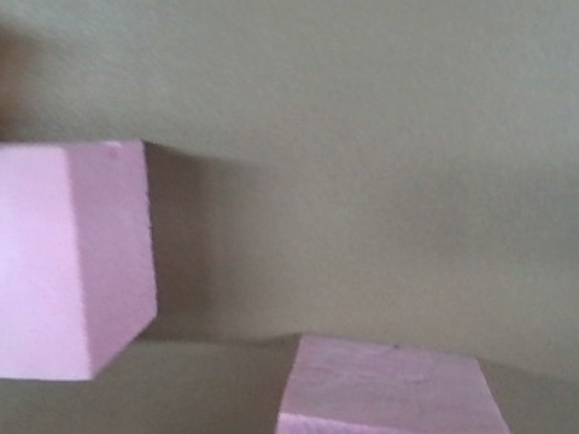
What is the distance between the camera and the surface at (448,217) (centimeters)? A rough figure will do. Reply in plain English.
About 21 cm.
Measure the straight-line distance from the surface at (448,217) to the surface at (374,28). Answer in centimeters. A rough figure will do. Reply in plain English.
Best guess: 6 cm.
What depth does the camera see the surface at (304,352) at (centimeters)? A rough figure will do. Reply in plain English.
The camera is 21 cm from the surface at (304,352).
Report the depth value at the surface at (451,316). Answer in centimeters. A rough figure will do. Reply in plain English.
Looks like 22 cm.
